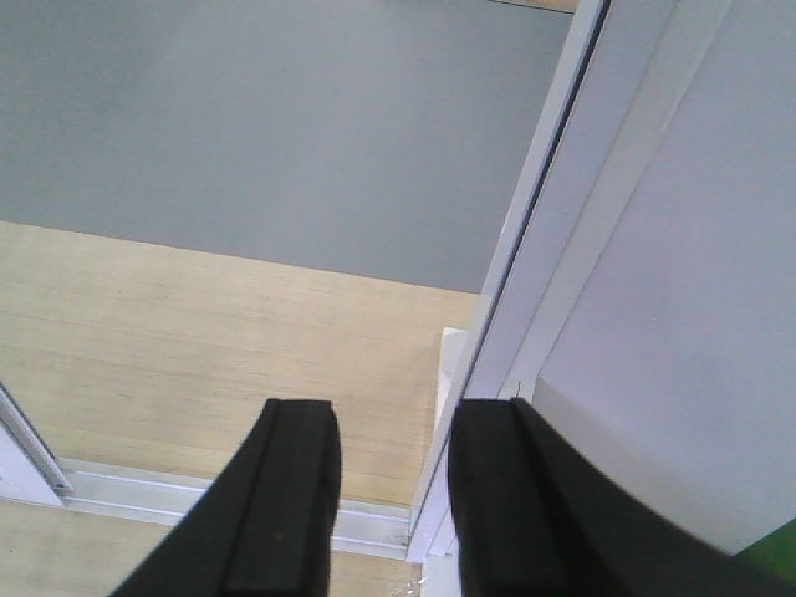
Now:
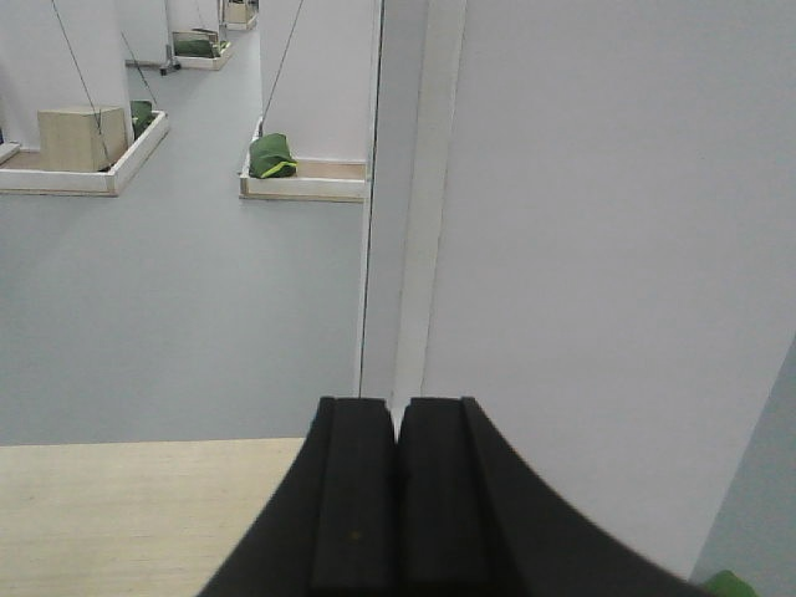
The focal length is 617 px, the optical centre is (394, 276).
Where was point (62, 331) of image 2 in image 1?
[193, 125]
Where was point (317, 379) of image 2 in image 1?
[428, 222]
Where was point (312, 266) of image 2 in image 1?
[441, 84]
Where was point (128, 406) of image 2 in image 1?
[251, 219]
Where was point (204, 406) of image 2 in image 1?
[319, 232]
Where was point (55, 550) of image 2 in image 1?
[185, 350]
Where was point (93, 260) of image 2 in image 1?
[223, 44]
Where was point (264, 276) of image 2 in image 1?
[389, 89]
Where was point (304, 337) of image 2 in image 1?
[421, 171]
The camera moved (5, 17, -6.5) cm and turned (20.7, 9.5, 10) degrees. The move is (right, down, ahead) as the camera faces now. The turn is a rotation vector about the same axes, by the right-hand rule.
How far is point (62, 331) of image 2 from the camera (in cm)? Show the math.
In image 1: (193, 125)
Lens distortion: small
Corrected for the turn = (193, 125) rotated by (-20.7, -9.5, -10) degrees = (70, 397)
Parallax in y = 397 - 331 = 66 px
Pixels from centre = 397 - 276 = 121 px
Depth = (focal length * move down - pixels from centre * move ahead) / parallax = (617 * 17 - 121 * (-6.5)) / 66 = (10489 - (-786.5)) / 66 = 11275.5 / 66 = 170.8 cm
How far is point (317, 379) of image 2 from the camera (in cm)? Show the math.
In image 1: (428, 222)
Lens distortion: small
Corrected for the turn = (428, 222) rotated by (-20.7, -9.5, -10) degrees = (334, 453)
Parallax in y = 453 - 379 = 74 px
Pixels from centre = 453 - 276 = 177 px
Depth = (focal length * move down - pixels from centre * move ahead) / parallax = (617 * 17 - 177 * (-6.5)) / 74 = (10489 - (-1150.5)) / 74 = 11639.5 / 74 = 157.3 cm
